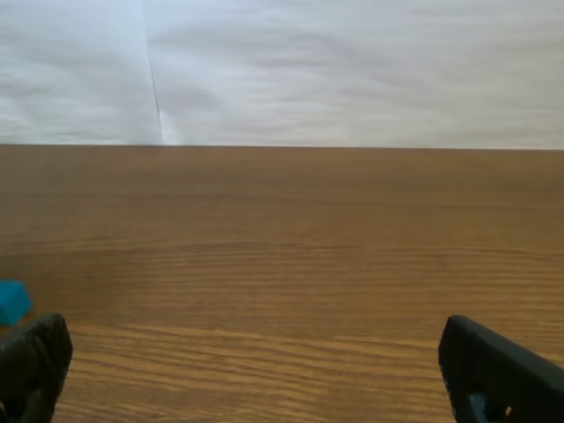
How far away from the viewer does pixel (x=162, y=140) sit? In this image, the depth of pixel (x=162, y=140) is roughly 25.1in.
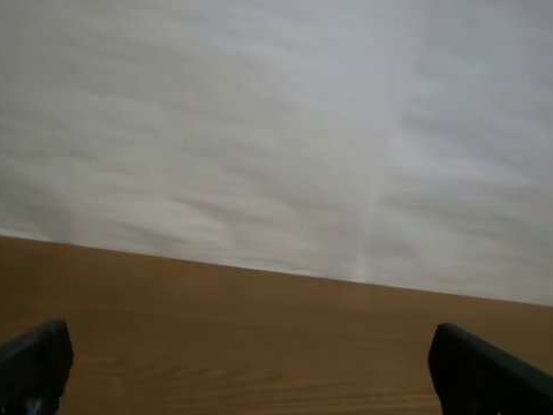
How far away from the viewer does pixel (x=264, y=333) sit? In this image, the depth of pixel (x=264, y=333) is roughly 19.8in.
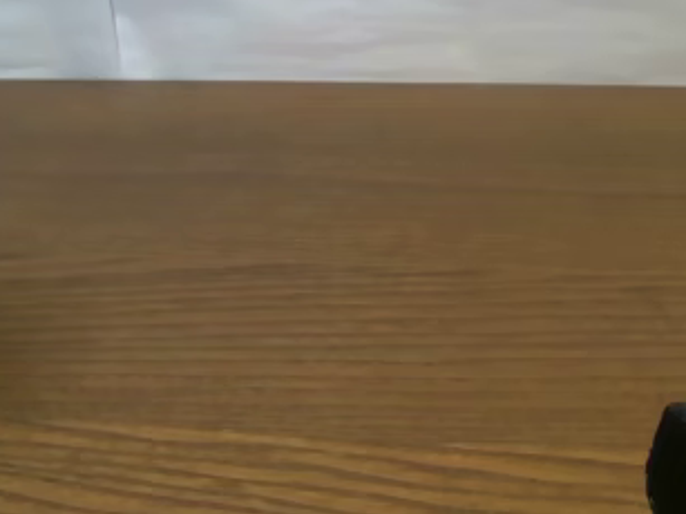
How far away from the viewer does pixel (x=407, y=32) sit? In this image, the depth of pixel (x=407, y=32) is roughly 23.5in.
